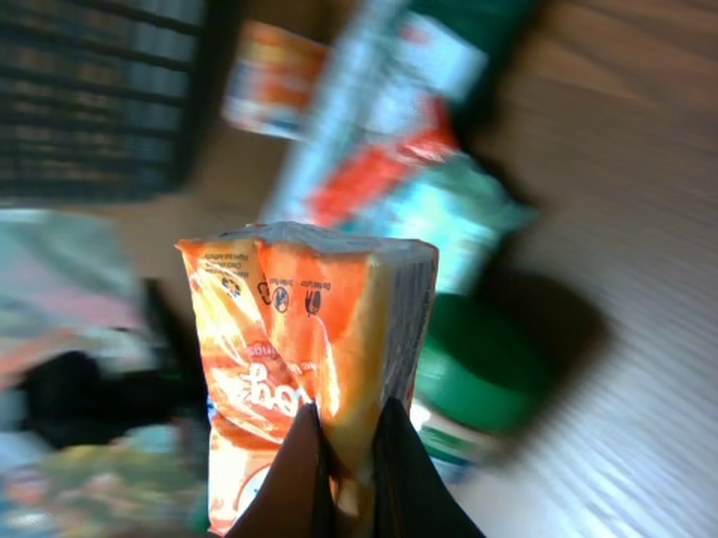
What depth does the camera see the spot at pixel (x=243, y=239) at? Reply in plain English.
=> The distance between the camera and the spot at pixel (x=243, y=239) comes out to 0.10 m.
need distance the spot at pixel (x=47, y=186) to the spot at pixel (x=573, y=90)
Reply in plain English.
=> A straight line from the spot at pixel (x=47, y=186) to the spot at pixel (x=573, y=90) would be 0.47 m long.
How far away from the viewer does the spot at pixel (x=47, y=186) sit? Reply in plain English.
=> The spot at pixel (x=47, y=186) has a depth from the camera of 0.46 m.
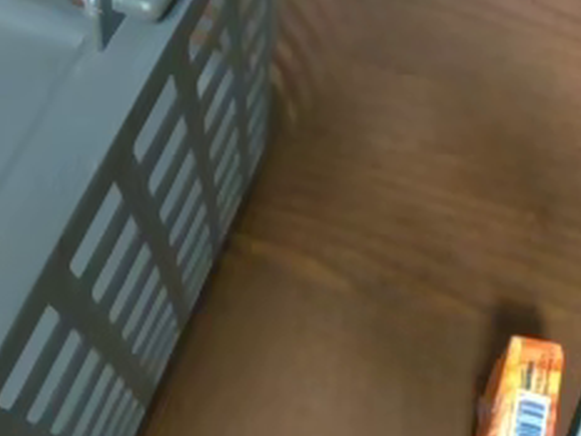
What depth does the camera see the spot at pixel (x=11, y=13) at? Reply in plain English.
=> The distance between the camera and the spot at pixel (x=11, y=13) comes out to 0.49 m.
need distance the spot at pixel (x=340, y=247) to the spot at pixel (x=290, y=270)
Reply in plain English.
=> A straight line from the spot at pixel (x=340, y=247) to the spot at pixel (x=290, y=270) would be 0.03 m long.
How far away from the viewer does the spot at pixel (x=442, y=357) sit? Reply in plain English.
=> The spot at pixel (x=442, y=357) has a depth from the camera of 0.42 m.
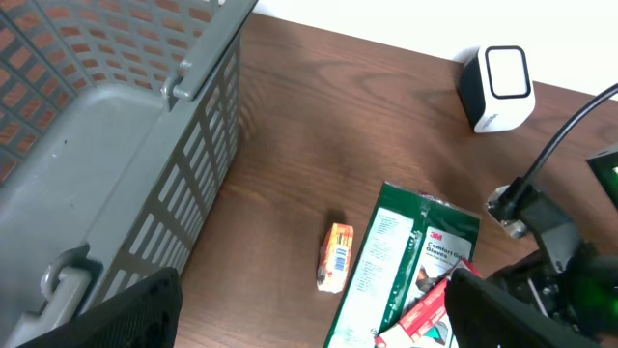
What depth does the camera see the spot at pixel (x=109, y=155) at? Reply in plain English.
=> The distance between the camera and the spot at pixel (x=109, y=155) comes out to 0.40 m.
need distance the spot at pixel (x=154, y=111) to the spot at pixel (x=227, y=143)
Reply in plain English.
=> A straight line from the spot at pixel (x=154, y=111) to the spot at pixel (x=227, y=143) would be 0.17 m long.
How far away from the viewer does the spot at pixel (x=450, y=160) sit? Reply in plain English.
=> The spot at pixel (x=450, y=160) has a depth from the camera of 0.49 m.
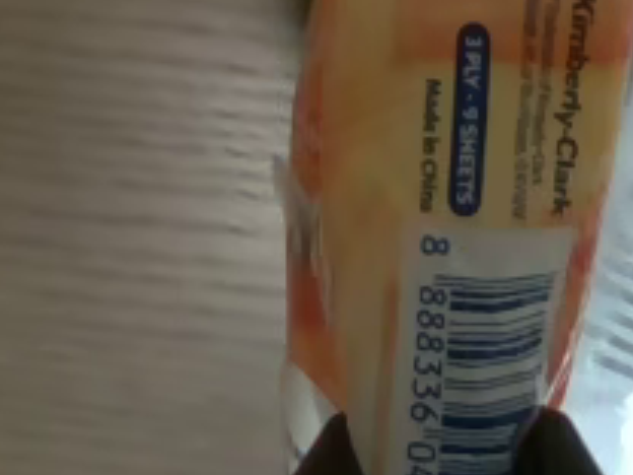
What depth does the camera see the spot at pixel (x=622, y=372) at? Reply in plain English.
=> The distance between the camera and the spot at pixel (x=622, y=372) comes out to 0.14 m.
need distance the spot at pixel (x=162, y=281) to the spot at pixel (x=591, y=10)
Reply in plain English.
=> A straight line from the spot at pixel (x=162, y=281) to the spot at pixel (x=591, y=10) would be 0.10 m long.
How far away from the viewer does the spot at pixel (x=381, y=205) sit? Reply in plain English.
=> The spot at pixel (x=381, y=205) has a depth from the camera of 0.08 m.
